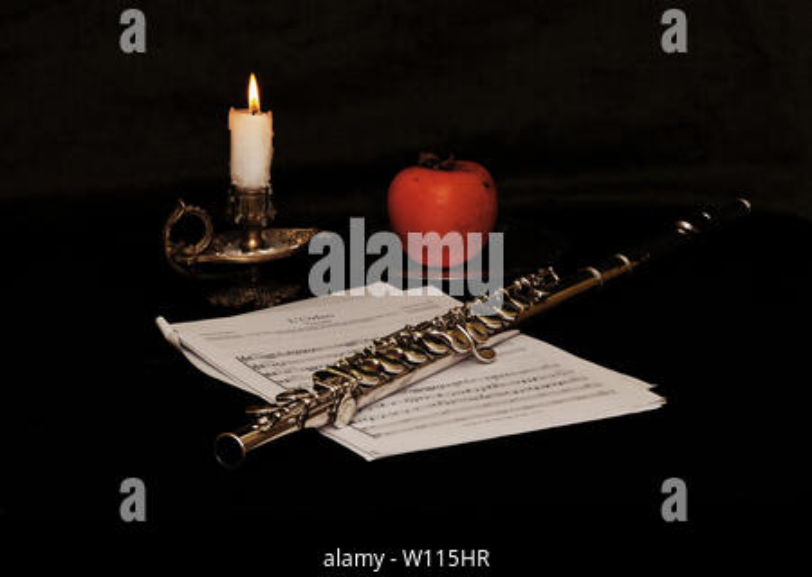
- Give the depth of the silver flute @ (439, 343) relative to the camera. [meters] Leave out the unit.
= 1.25
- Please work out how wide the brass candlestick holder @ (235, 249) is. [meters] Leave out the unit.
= 0.11
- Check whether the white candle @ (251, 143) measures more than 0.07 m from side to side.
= Nope.
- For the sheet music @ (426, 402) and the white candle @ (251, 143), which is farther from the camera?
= white candle
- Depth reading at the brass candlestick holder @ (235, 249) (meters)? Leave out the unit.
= 1.44
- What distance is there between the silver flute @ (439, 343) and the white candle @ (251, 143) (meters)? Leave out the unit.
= 0.27
